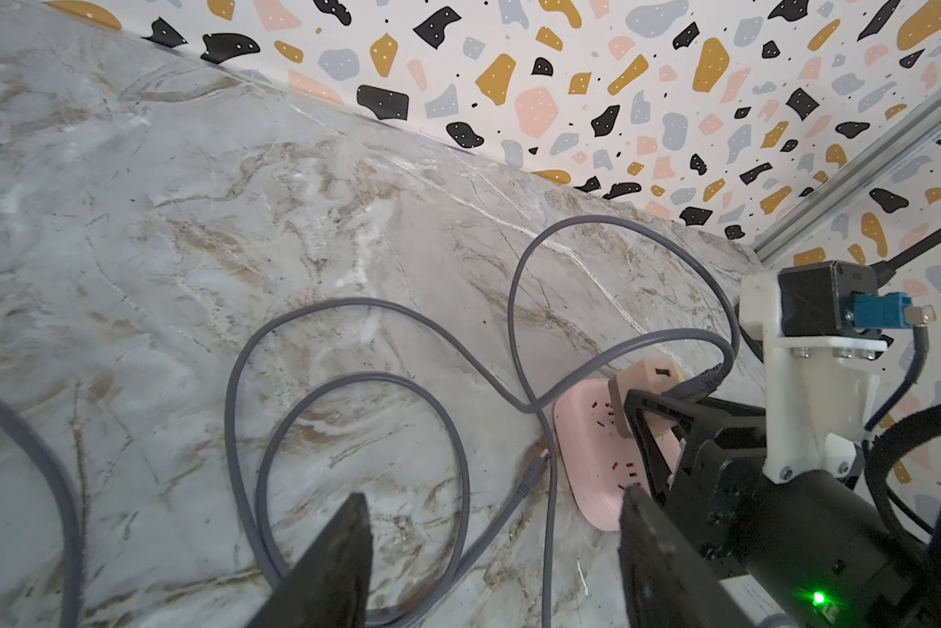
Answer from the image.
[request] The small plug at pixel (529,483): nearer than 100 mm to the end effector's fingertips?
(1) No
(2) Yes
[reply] 1
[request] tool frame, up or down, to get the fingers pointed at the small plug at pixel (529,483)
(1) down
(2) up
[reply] 1
